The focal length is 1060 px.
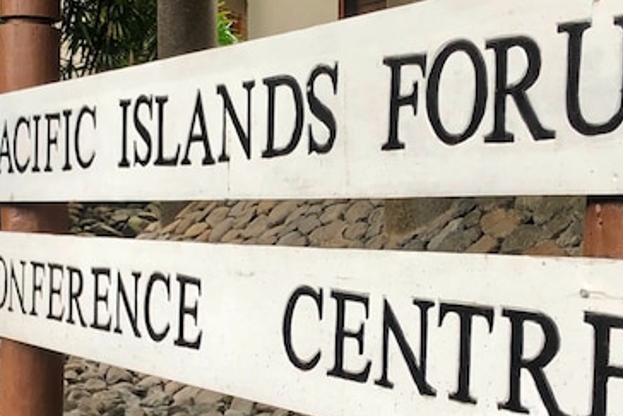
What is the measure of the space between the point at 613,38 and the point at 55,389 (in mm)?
1910

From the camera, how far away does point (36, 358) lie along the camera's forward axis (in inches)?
105

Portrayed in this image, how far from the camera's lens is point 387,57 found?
151 centimetres

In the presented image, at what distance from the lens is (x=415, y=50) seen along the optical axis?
1.46m

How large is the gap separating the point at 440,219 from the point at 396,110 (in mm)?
3802

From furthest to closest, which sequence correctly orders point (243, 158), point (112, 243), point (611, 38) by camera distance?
point (112, 243)
point (243, 158)
point (611, 38)

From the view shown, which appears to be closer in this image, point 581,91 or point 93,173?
point 581,91

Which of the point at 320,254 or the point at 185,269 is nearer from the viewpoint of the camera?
the point at 320,254

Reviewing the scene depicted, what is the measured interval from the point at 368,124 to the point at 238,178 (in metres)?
0.37

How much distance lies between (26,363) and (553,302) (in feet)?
5.78

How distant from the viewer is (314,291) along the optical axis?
1618mm

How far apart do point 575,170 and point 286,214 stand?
202 inches

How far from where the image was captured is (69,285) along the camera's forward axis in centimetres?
235

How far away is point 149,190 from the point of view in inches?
83.5

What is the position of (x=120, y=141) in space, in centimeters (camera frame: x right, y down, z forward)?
(-40, -14, 221)

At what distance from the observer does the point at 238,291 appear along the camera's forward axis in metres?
1.79

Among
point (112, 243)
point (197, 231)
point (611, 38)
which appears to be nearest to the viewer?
point (611, 38)

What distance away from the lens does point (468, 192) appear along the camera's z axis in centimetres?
137

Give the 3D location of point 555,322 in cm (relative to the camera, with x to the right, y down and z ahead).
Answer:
(29, 14, 126)

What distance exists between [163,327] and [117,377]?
11.7ft

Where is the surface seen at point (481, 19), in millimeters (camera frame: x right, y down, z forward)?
(214, -236, 1363)

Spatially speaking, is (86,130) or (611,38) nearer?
(611,38)

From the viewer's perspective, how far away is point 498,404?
1316mm
